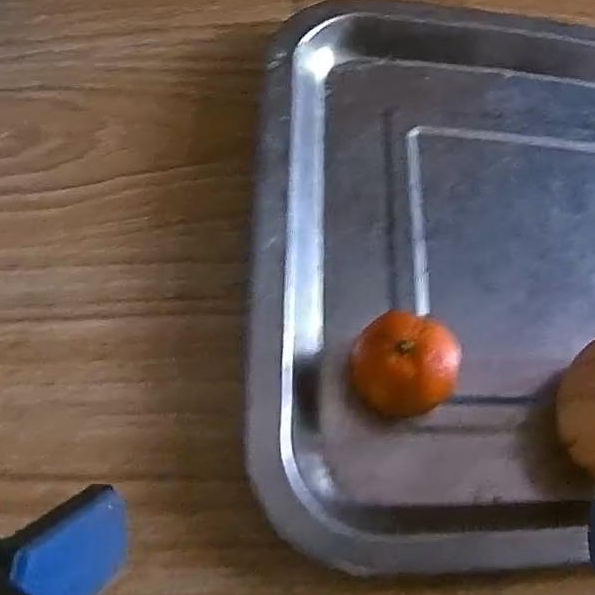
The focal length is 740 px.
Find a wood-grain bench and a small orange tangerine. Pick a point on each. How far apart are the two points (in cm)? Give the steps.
Wood-grain bench: at (29, 239), depth ≈ 22.4 cm
Small orange tangerine: at (403, 361), depth ≈ 20.2 cm
Offset across the image ≈ 12.5 cm
Depth offset = 22.4 − 20.2 = 2.2 cm
Total distance = √(offset across the image² + depth offset²) = √(12.5² + 2.2²) = 12.7 cm
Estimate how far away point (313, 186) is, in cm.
24.4
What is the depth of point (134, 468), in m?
0.201
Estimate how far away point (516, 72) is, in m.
0.279
